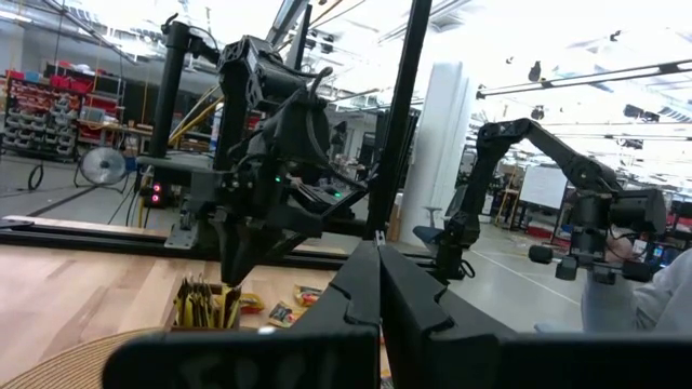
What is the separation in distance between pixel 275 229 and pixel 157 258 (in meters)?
0.369

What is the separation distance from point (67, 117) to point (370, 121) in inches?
130.67

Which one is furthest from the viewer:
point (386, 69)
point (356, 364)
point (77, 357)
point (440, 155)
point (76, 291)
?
point (386, 69)

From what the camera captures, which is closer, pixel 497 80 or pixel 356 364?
pixel 356 364

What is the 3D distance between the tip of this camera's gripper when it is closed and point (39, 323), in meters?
0.486

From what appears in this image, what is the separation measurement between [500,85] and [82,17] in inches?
196.47

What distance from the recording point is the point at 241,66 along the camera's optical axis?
64.1 centimetres

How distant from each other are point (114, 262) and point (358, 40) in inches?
179.78

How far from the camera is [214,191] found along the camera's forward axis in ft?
1.357

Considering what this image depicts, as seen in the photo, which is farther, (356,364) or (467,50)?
(467,50)

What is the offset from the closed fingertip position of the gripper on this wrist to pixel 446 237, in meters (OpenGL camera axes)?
(0.234, -0.081, -0.773)

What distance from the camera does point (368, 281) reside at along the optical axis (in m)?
0.078

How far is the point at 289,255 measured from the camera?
77.3cm

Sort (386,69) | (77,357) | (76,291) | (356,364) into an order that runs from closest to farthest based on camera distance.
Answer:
(356,364) → (77,357) → (76,291) → (386,69)

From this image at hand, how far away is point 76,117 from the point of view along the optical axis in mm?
3643

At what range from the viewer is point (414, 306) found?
0.069m

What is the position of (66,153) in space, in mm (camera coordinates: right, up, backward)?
(-2991, 459, -3665)

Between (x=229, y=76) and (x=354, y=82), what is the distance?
4.287m

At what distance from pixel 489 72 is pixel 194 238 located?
460.1 cm

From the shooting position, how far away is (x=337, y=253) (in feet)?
2.786

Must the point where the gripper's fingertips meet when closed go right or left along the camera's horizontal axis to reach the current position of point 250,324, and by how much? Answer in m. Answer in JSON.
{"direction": "left", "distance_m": 0.150}

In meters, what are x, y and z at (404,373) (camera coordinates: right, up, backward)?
(0.012, -0.037, -0.074)

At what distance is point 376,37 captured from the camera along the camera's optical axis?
4.528 metres

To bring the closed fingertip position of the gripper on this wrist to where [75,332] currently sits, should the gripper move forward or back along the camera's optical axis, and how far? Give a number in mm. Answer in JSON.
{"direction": "forward", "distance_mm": 289}

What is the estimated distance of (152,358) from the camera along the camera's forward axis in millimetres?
36

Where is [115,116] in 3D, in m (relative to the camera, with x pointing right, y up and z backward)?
(-2.625, 0.912, -3.892)
